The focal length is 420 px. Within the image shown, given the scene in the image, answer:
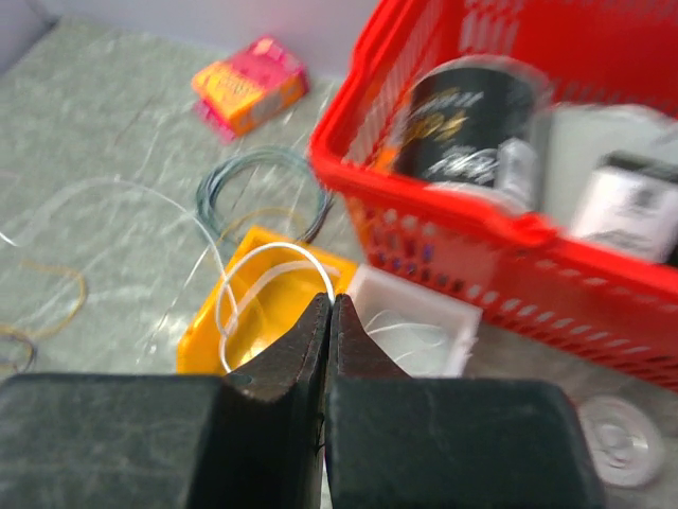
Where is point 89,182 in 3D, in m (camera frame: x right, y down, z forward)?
(-0.357, -0.096, 0.573)

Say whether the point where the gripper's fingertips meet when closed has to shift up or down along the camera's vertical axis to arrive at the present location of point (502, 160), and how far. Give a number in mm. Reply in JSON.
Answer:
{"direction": "up", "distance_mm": 74}

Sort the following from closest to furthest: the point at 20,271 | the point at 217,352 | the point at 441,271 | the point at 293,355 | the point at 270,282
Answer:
the point at 293,355 → the point at 441,271 → the point at 217,352 → the point at 270,282 → the point at 20,271

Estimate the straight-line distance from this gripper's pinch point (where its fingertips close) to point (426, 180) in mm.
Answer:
138

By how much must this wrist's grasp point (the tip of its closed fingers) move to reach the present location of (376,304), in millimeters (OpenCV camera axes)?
(37, 37, 295)

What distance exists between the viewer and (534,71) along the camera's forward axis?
0.456 metres

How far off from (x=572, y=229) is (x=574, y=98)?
0.268 m

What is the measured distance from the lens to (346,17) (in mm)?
535

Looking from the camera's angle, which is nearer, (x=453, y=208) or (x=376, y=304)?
(x=453, y=208)

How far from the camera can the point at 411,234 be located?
307 millimetres

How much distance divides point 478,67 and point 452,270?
0.496 feet

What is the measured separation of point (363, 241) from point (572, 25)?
0.298 metres

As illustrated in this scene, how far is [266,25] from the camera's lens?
1.973 ft

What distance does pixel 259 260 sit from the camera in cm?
44.6

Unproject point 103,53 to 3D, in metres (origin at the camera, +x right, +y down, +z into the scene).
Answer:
(-0.413, -0.336, 0.697)

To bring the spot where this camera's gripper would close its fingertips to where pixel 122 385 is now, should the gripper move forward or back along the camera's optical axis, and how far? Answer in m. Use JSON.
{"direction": "back", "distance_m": 0.115}

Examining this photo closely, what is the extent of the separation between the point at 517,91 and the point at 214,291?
307mm

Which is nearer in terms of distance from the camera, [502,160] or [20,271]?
[502,160]

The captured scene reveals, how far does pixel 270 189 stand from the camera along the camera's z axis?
548mm

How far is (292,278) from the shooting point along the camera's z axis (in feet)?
1.587

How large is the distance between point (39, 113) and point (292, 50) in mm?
407

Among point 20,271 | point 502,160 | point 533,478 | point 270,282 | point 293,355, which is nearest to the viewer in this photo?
point 533,478

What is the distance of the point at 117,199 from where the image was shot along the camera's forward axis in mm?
557

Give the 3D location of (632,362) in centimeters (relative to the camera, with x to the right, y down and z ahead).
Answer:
(25.3, 9.7, 36.4)

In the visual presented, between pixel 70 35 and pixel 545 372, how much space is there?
905mm

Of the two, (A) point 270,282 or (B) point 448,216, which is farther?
(A) point 270,282

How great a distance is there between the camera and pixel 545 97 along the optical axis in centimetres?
28.5
